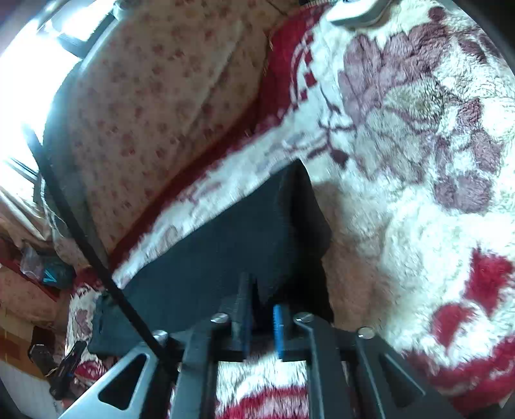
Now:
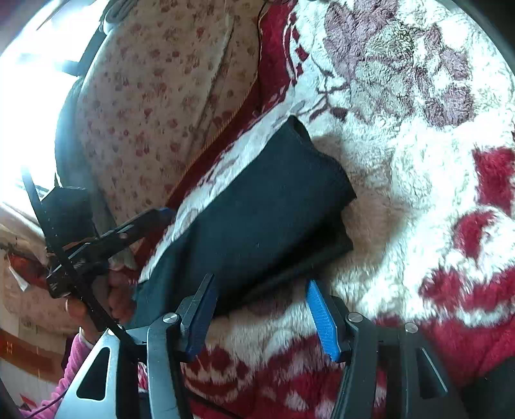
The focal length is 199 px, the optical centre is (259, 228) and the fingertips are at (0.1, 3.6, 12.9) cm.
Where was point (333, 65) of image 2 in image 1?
[343, 101]
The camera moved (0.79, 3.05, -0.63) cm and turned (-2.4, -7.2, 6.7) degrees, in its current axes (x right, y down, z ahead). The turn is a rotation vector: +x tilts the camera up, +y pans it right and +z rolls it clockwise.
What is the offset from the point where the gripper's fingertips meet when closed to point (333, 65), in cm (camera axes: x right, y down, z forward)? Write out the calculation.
Same point in image 1: (343, 101)
Lens distortion: too large to triangulate
Depth by eye ~ 14.6 cm
Right of the camera ~ 7.9 cm
Down from the camera ~ -17.4 cm
From the fingertips = (right, down, depth) - fingertips = (7.9, -17.4, 14.6) - (0.1, 3.6, 12.9) = (7.8, -21.0, 1.7) cm
If I closed now, would that point be between the fingertips? no
